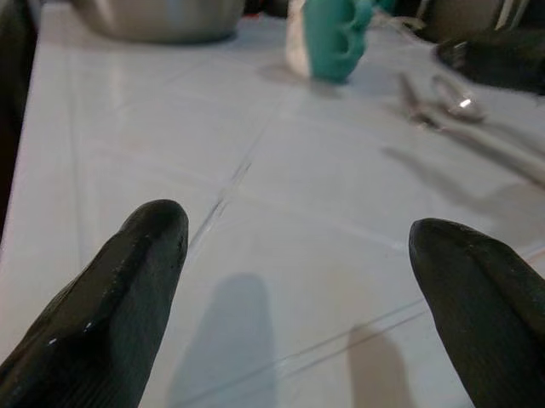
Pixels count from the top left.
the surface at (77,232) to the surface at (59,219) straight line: 14 mm
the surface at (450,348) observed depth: 80 mm
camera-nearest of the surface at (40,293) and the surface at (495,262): the surface at (495,262)
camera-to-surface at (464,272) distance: 75 mm
